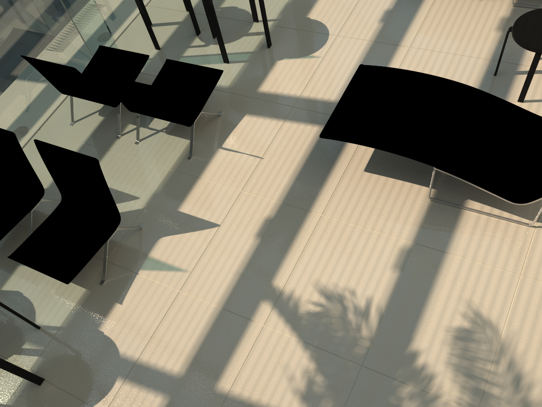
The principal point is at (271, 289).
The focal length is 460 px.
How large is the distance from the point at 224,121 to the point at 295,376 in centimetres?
283

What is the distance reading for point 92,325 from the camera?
12.9ft

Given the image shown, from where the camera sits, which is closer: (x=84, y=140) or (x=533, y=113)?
(x=533, y=113)

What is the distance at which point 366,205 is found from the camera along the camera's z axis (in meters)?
4.02

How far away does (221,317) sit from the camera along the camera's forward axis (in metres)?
3.76

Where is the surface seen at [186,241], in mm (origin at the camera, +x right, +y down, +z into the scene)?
(-767, -429, 4166)

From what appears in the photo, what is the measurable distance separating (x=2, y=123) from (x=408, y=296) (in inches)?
175

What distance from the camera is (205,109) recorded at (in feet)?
16.1

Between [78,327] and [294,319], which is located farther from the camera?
[78,327]

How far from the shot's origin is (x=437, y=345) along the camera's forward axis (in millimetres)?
3360

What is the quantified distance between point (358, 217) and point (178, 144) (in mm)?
2058

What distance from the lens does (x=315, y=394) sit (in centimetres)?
335

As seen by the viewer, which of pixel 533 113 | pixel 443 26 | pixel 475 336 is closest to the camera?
pixel 475 336

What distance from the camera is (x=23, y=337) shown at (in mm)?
3992

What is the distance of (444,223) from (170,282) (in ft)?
7.73

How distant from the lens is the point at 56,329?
3971 mm

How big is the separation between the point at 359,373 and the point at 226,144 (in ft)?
8.73

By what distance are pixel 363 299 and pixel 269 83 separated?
2724 mm

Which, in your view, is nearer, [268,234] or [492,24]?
[268,234]

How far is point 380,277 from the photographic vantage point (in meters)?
3.68

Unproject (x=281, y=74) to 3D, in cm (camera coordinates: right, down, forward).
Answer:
(11, -231, 497)

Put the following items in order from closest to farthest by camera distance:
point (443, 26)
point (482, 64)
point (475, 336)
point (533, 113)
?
point (475, 336)
point (533, 113)
point (482, 64)
point (443, 26)

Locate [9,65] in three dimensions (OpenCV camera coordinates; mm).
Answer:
(-2662, -2275, 4693)
